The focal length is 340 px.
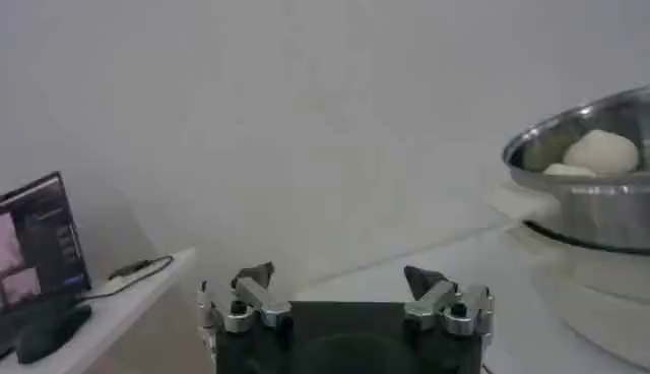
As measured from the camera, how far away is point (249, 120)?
0.699 meters

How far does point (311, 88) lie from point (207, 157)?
0.273m

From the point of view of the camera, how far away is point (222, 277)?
2.712ft

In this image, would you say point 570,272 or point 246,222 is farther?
point 246,222

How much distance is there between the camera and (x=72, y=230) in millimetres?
678

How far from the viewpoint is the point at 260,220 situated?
76.5cm

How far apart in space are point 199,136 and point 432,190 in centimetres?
50.7

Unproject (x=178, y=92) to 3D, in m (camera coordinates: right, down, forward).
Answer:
(-0.303, -0.198, 0.701)

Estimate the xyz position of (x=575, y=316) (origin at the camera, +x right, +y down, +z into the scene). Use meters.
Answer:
(0.286, 0.146, 0.376)

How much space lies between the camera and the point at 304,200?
2.421ft

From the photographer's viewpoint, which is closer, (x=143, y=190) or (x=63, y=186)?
(x=63, y=186)

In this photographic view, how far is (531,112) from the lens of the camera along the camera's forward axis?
0.621 m

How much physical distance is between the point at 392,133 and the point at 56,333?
0.630 metres

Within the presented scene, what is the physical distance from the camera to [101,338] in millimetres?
442

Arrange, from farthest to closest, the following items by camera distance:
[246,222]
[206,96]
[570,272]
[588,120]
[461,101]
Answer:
[246,222] > [206,96] > [461,101] > [588,120] > [570,272]

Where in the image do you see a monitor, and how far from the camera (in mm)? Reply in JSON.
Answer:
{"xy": [39, 244], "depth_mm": 695}

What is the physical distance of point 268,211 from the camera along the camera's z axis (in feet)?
2.482

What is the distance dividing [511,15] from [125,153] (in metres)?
0.827

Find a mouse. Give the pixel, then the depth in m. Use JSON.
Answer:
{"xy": [46, 331], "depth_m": 0.455}
